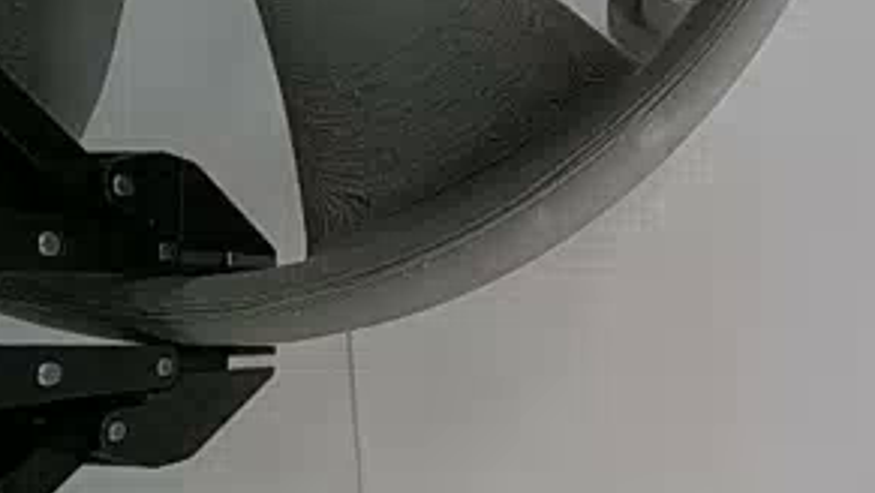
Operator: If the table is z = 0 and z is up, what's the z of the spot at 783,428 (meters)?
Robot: Around 0.000 meters
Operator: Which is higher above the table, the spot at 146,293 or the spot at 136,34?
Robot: The spot at 146,293
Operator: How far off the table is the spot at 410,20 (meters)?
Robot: Around 0.239 meters
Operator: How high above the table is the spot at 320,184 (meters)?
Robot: Around 0.238 meters
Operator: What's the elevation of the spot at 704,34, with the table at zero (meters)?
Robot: Around 0.261 meters
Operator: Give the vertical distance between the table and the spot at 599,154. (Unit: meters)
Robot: Around 0.262 meters
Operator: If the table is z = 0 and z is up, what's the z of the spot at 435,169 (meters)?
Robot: Around 0.239 meters
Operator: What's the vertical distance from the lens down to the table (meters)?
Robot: Around 0.379 meters
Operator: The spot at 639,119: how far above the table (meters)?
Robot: Around 0.262 meters
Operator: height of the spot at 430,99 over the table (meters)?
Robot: Around 0.238 meters
